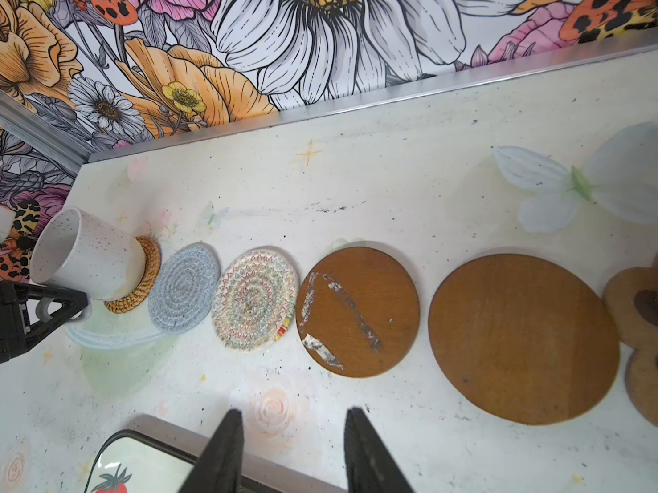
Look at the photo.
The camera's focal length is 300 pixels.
lens-to-surface at (78,197) distance (inches)	20.7
the surface at (398,118) to the surface at (79,286) dist (inches)	15.8
the surface at (177,482) or the surface at (634,293) farther away	surface at (177,482)
camera-to-surface at (402,291) distance (inches)	10.3
distance camera to the surface at (286,270) (inches)	12.2
